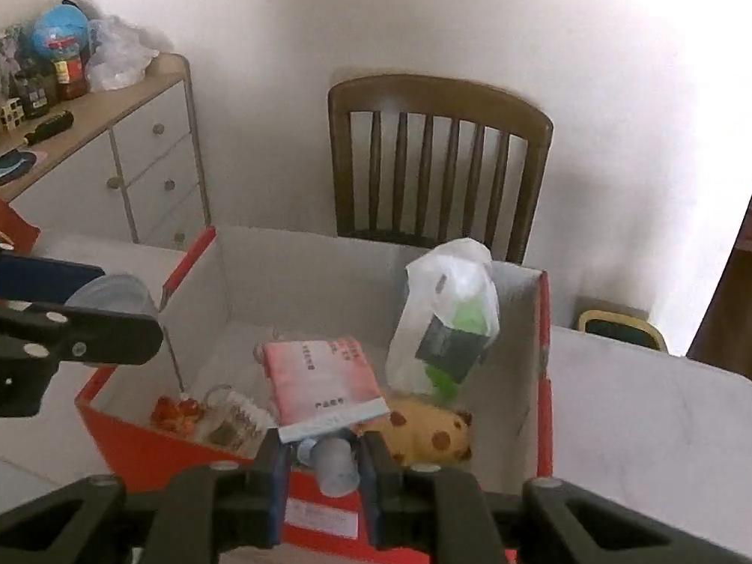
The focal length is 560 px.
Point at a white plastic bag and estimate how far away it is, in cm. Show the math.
Pixel: (448, 326)
Edges: (404, 309), (499, 330)
Apparent size = sqrt((499 - 404)**2 + (330 - 309)**2) = 97 px
Actual size ~ 6.6 cm
Distance = focal length * actual size / apparent size = 560 * 6.6 / 97 = 38.1 cm
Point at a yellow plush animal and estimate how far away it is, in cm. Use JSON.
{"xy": [419, 431], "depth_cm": 33.6}
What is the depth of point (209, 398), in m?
0.454
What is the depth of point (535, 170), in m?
0.985
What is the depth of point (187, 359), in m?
0.448
